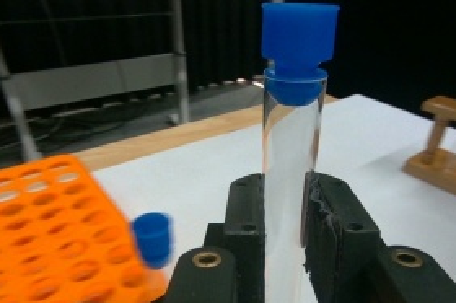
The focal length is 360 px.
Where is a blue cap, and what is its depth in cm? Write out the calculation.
Location: (150, 228)
Edges: (149, 214), (156, 268)
Size in the image = sqrt((156 - 149)^2 + (268 - 214)^2) = 54 px
True size ≈ 2.2 cm
Depth = focal length * true size / size in the image = 360 * 2.2 / 54 = 14.7 cm
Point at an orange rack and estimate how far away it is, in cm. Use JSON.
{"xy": [20, 250], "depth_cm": 22.1}
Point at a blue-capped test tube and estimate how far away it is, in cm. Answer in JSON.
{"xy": [298, 25], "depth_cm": 6.2}
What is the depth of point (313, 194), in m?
0.091
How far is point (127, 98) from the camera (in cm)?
213.8
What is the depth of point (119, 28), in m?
1.826
